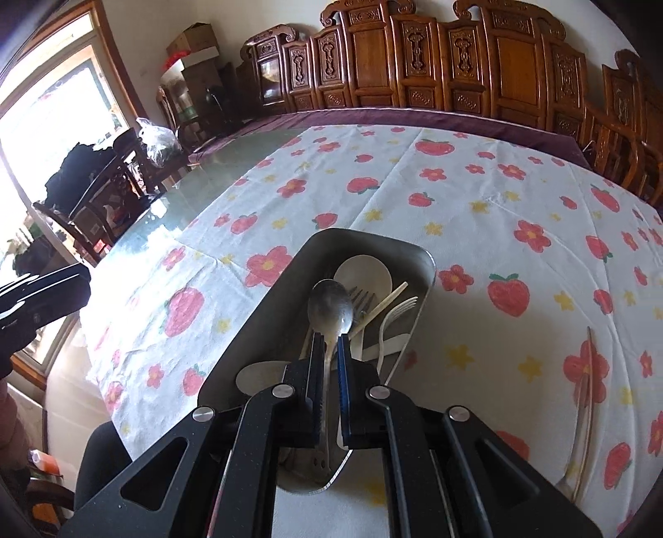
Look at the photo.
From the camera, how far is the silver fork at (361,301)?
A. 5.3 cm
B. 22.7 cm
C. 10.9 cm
B. 22.7 cm
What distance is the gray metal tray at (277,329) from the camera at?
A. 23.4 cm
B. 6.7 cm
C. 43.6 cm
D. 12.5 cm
A. 23.4 cm
